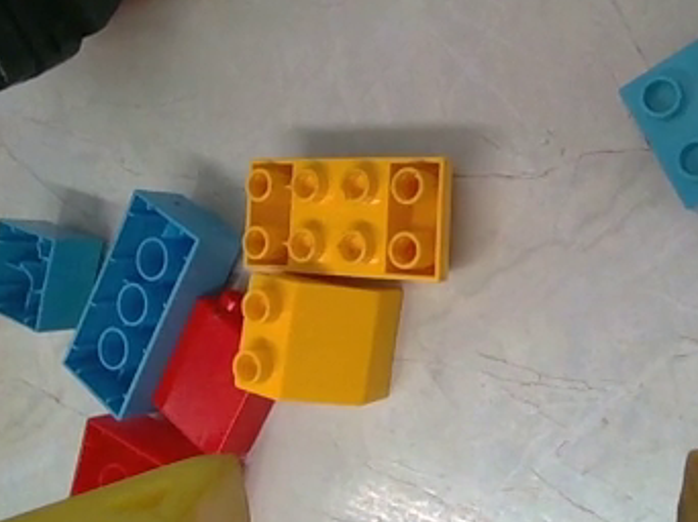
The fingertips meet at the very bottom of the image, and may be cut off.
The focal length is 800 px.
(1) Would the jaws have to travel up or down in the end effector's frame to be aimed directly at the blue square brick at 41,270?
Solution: Move down.
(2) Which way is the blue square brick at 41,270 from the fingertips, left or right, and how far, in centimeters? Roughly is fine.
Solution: 15 cm left.
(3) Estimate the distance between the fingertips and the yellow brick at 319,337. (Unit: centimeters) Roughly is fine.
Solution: The gap is 12 cm.
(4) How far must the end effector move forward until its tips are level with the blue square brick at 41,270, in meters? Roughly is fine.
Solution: That'd be 0.17 m.
